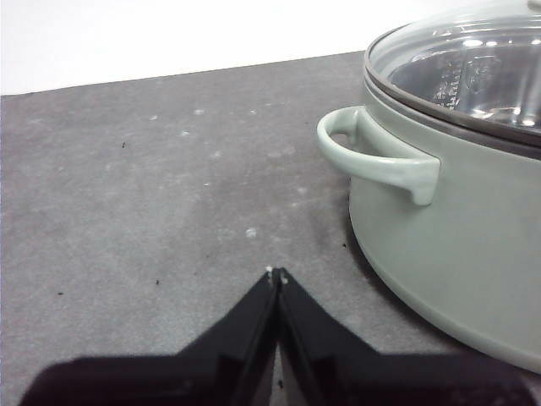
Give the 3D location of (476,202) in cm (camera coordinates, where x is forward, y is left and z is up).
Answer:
(16.9, -8.7, 0.0)

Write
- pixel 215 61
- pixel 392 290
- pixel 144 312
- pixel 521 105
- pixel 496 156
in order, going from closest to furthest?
pixel 496 156 < pixel 392 290 < pixel 144 312 < pixel 521 105 < pixel 215 61

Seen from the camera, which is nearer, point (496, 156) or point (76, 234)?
point (496, 156)

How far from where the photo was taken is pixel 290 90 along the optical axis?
23.22 inches

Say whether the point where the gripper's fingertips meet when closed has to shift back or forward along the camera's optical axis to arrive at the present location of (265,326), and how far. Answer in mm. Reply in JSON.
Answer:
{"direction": "back", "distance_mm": 36}

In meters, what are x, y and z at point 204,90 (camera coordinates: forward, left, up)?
(0.624, 0.117, 0.183)

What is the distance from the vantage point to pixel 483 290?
0.185 m

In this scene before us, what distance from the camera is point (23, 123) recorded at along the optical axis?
57.6 cm

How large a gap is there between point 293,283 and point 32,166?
45.4 cm

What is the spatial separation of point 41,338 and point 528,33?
1.374ft

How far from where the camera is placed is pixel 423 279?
21.1 centimetres

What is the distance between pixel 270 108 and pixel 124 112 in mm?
222

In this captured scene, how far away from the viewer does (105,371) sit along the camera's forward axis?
0.177 feet

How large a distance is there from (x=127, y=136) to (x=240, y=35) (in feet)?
1.086

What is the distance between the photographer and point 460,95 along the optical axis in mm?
313

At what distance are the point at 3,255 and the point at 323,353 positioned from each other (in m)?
0.347

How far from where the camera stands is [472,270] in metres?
0.184

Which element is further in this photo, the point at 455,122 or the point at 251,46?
the point at 251,46

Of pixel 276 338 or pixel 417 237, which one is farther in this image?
pixel 417 237

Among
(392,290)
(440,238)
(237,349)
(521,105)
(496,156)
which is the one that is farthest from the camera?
(521,105)

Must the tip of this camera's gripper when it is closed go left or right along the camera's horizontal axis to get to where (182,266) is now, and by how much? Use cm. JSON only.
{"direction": "left", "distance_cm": 7.4}

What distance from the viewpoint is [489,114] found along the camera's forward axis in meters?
0.324

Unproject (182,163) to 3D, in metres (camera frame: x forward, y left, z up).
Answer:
(0.433, 0.107, 0.045)

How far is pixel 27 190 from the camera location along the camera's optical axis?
0.411m

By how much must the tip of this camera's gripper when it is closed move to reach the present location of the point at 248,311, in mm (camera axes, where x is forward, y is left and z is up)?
(-35, 7, -1)

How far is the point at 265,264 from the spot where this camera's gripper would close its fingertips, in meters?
0.162

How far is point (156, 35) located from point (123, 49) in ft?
0.209
